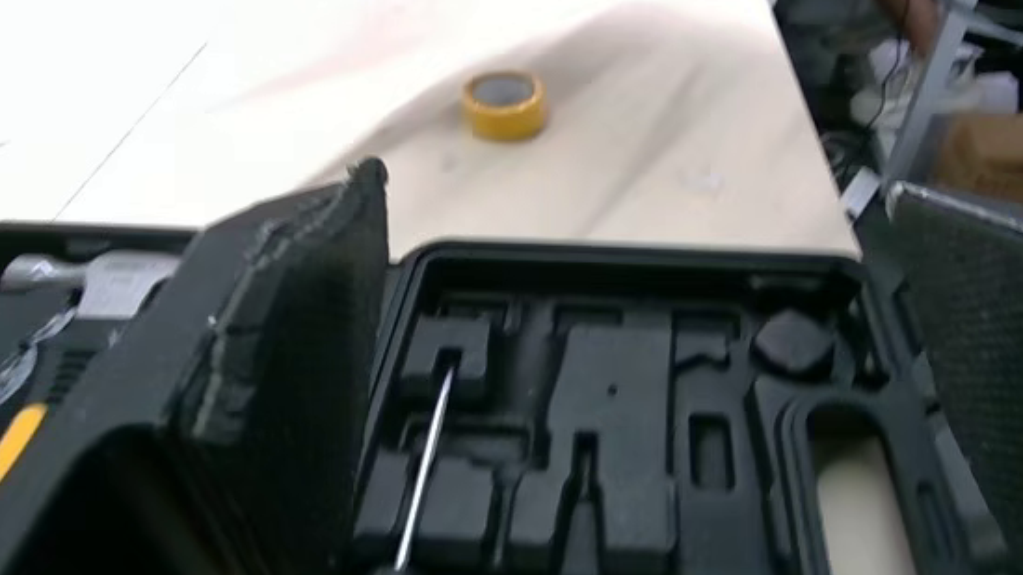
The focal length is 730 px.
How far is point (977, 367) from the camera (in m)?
0.080
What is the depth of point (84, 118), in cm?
41.5
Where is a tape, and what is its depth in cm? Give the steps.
Position in the image: (506, 99)
Edge pixels: (462, 106), (545, 106)
Size in pixels = 545 - 462 = 83 px
Actual size ≈ 4.5 cm
Distance = focal length · actual size / size in pixels = 730 · 4.5 / 83 = 39.6 cm
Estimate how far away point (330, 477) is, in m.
0.073
